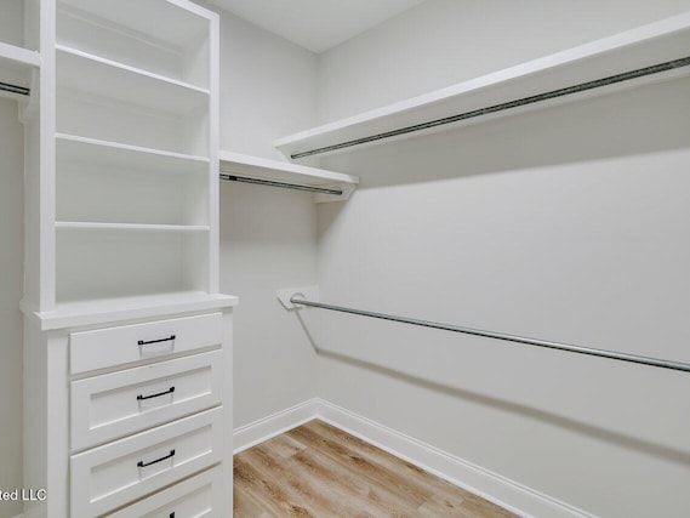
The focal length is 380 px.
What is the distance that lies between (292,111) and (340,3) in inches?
25.6

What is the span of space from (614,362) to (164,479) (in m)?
1.71

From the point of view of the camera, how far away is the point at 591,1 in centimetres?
150

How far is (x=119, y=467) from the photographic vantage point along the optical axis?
1220mm

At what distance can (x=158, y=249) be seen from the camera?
1705 millimetres

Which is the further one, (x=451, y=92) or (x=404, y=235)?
(x=404, y=235)

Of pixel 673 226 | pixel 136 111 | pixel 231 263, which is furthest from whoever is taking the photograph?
pixel 231 263

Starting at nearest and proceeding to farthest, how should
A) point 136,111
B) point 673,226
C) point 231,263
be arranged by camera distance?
point 673,226 < point 136,111 < point 231,263

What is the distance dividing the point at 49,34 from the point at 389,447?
236cm

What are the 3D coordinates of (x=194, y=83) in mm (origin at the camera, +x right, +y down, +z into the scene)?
(-671, -783, 1655)

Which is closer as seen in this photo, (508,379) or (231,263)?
(508,379)

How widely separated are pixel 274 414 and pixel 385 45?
2.29m

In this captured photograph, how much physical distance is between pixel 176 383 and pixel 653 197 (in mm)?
1843

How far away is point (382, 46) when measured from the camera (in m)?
2.20

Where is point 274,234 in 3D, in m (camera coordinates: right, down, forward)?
(-0.43, -0.15, 2.29)

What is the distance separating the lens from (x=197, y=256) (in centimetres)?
164

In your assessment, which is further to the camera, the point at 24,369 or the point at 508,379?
the point at 508,379

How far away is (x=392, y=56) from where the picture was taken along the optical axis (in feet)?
7.08

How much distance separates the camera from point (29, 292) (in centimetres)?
135

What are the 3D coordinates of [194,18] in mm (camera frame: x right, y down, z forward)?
(-618, -985, 1524)

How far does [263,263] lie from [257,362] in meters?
0.59

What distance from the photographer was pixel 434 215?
198cm

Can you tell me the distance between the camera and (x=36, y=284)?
1202mm
